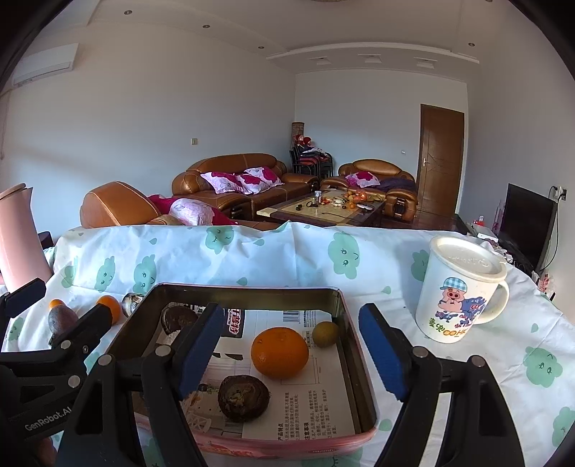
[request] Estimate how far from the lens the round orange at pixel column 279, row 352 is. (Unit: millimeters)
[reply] approx. 158 mm
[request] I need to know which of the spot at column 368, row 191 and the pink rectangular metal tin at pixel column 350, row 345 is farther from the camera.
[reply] the spot at column 368, row 191
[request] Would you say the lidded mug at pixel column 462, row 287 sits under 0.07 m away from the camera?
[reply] no
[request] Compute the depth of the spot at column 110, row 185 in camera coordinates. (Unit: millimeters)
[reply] approx. 1032 mm
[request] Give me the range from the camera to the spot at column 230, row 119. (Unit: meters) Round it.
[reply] approx. 2.86 m
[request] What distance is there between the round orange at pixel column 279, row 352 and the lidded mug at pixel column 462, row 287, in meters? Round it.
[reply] approx. 0.17 m
